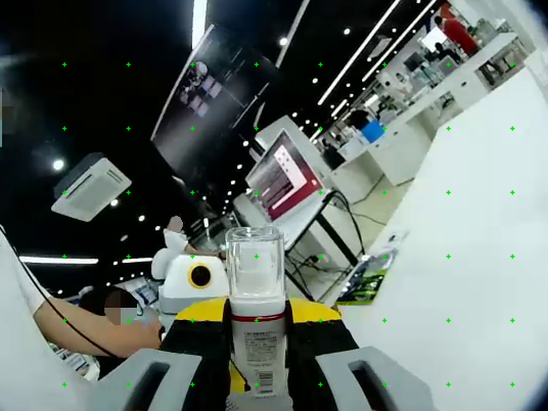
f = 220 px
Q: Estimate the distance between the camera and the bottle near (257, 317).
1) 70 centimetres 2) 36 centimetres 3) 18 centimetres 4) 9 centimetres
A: 4
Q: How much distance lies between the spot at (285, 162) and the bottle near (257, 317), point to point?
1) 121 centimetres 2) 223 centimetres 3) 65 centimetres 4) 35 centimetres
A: 3
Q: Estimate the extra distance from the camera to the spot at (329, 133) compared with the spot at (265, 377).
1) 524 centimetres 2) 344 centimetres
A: 1
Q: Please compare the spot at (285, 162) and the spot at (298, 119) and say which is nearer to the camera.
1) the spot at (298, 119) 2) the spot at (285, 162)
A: 2
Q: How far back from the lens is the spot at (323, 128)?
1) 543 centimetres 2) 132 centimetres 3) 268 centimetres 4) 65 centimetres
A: 1
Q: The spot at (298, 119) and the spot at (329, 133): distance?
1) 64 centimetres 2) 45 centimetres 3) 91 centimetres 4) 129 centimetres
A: 3
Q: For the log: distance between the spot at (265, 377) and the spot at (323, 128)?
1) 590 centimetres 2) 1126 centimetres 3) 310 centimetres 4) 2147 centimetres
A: 1
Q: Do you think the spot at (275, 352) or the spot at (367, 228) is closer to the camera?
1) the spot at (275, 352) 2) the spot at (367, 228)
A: 1
